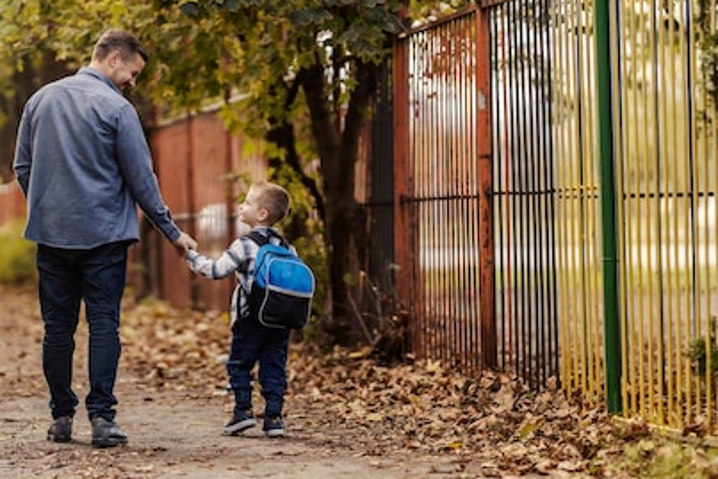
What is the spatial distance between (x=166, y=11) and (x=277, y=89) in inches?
40.5

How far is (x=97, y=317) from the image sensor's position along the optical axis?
860 centimetres

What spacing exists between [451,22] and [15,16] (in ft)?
15.3

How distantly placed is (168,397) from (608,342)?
3695 mm

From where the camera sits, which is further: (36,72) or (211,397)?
(36,72)

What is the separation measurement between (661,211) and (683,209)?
191 millimetres

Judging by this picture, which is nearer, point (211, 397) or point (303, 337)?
point (211, 397)

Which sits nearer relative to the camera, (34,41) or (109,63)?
(109,63)

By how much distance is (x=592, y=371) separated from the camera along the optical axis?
8.58 metres

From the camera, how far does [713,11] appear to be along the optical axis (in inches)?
283

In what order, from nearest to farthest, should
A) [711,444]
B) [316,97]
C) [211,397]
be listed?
1. [711,444]
2. [211,397]
3. [316,97]

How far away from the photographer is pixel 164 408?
10.4 metres

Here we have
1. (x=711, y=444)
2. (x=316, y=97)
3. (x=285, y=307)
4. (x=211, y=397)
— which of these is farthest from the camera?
(x=316, y=97)

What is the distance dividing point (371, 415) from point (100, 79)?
95.0 inches

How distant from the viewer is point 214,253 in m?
18.9

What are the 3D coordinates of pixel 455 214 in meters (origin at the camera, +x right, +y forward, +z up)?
(0.61, 10.85, 0.16)

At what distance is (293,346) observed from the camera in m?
13.5

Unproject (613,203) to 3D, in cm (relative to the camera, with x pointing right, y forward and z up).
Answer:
(123, 829, 17)

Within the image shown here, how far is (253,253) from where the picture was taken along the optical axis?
8.56 m

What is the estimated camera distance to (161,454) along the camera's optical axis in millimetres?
8234

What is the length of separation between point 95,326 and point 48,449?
0.65m

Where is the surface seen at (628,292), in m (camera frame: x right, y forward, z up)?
(1.27, 8.13, -0.25)

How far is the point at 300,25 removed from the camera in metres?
11.4
